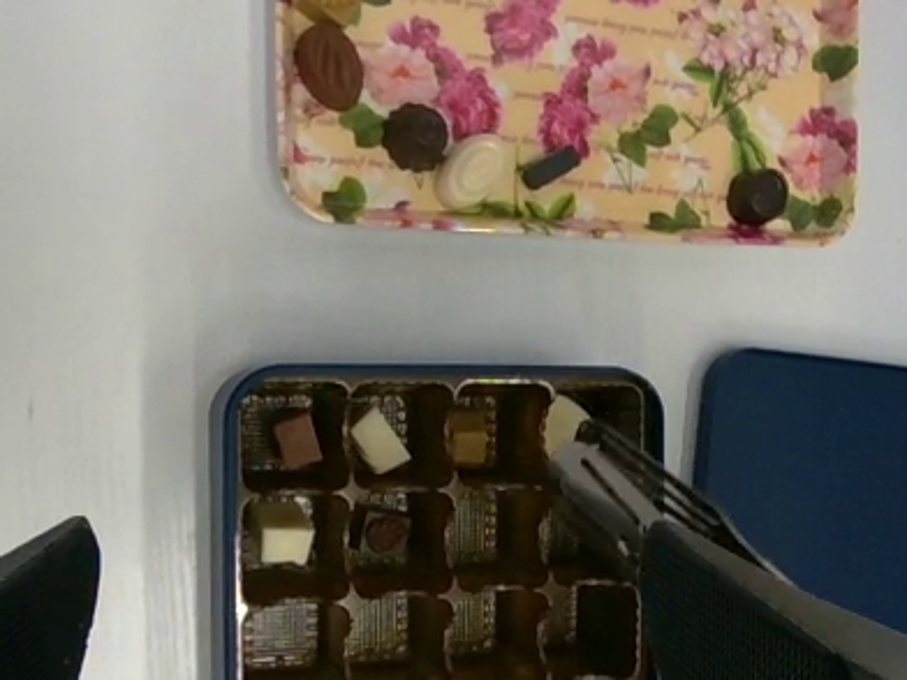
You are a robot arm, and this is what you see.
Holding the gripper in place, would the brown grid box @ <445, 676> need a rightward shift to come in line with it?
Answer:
No.
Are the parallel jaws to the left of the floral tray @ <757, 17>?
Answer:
Yes.
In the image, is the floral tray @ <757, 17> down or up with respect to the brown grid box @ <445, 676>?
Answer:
Up.
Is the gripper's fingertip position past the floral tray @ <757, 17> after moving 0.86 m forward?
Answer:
Yes.
